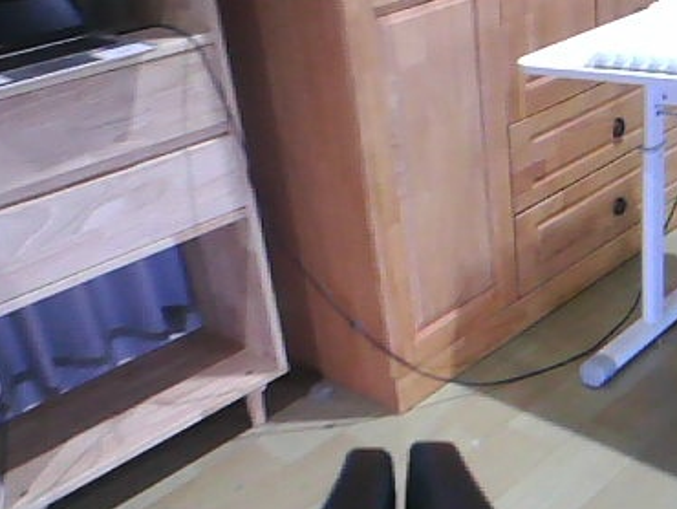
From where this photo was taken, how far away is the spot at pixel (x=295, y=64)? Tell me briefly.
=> Roughly 5.2 ft.
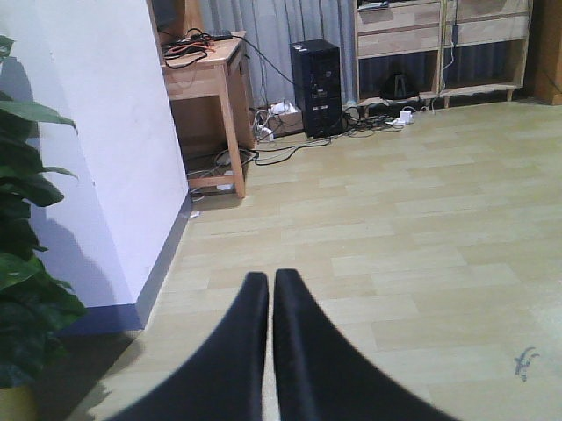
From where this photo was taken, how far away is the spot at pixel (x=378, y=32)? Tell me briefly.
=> Roughly 9.9 ft.
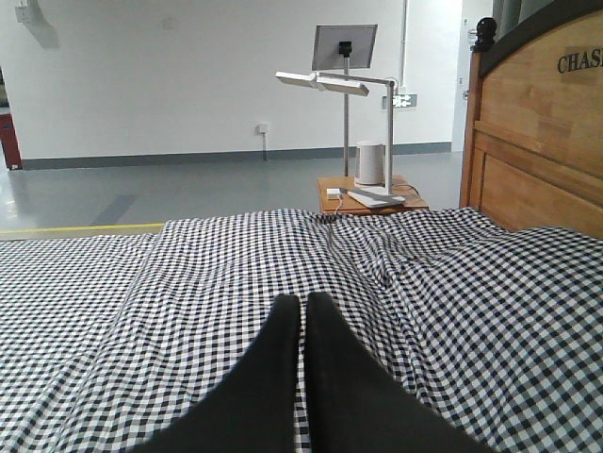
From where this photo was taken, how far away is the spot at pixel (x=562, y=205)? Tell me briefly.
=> Roughly 3.4 ft.
